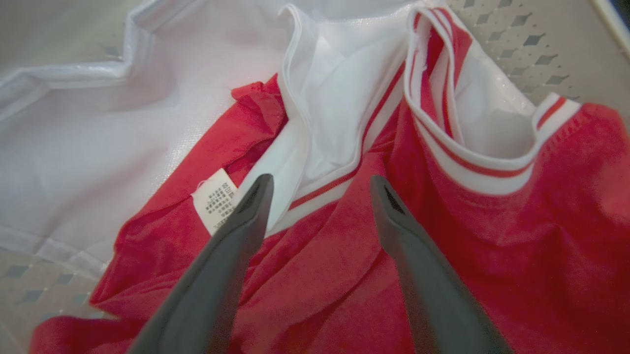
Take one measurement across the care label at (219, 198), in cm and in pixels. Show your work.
Real span ~ 2.6 cm
Edges: (198, 214), (236, 187)
Apparent span = sqrt((236 - 198)**2 + (214 - 187)**2) = 47 px
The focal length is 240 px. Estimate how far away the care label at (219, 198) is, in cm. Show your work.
Depth = focal length * real span / apparent span = 240 * 2.6 / 47 = 13.3 cm
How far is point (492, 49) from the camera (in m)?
0.139
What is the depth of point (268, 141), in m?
0.145
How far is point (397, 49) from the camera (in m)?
0.136
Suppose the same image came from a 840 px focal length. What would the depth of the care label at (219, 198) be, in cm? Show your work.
Depth = focal length * real span / apparent span = 840 * 2.6 / 47 = 46.5 cm
